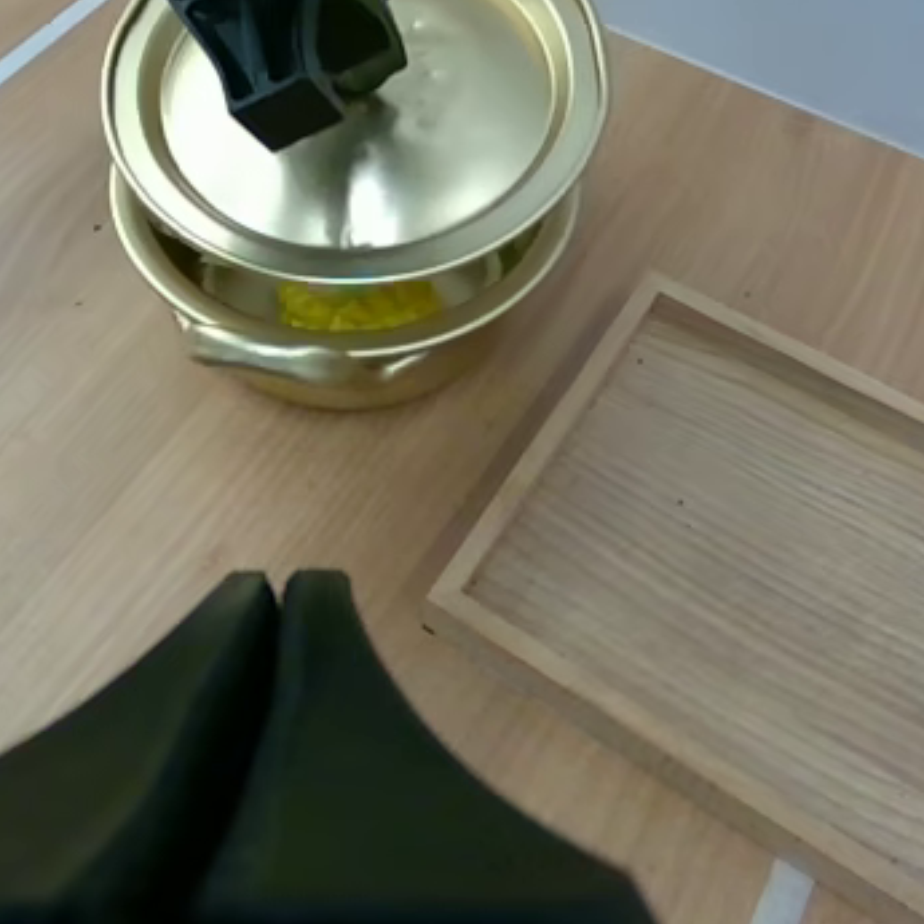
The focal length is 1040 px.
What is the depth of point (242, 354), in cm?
29.8
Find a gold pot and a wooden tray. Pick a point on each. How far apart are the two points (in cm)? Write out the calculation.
Gold pot: pixel (437, 196), depth ≈ 32.0 cm
Wooden tray: pixel (885, 638), depth ≈ 33.6 cm
Gap across the image ≈ 20.4 cm
Depth gap = 33.6 - 32.0 = 1.6 cm
Total distance = √(gap across the image² + depth gap²) = √(20.4² + 1.6²) = 20.5 cm
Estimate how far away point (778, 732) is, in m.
0.319
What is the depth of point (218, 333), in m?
0.302
